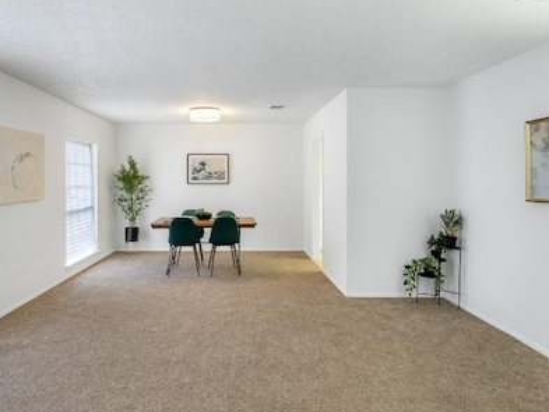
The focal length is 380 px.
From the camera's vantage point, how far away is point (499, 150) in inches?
156

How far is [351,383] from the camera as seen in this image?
2814 millimetres

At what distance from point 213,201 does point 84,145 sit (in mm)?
2624

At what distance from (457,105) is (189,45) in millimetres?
3265

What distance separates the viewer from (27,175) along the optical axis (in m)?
4.07

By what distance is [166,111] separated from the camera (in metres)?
5.87

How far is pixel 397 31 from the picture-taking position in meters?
2.95

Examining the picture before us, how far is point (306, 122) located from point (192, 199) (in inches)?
107

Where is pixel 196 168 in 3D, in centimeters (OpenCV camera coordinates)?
(-159, -76, 746)

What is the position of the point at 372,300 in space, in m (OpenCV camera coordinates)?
(1.11, 1.09, 4.71)

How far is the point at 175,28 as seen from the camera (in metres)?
2.67

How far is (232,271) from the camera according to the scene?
6.03 m

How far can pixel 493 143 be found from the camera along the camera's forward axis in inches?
159

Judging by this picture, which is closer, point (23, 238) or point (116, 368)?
point (116, 368)

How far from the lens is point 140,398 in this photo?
8.15ft

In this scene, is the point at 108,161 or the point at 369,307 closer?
the point at 369,307

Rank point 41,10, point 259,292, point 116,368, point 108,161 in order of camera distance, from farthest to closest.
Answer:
1. point 108,161
2. point 259,292
3. point 116,368
4. point 41,10

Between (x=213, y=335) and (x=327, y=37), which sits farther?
(x=213, y=335)

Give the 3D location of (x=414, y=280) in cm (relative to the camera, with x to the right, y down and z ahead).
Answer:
(161, 85, 480)

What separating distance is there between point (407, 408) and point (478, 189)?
2655 mm

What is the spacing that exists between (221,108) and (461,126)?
10.6 ft

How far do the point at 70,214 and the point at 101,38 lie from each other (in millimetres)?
3550

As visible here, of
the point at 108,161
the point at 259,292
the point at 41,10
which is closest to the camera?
the point at 41,10
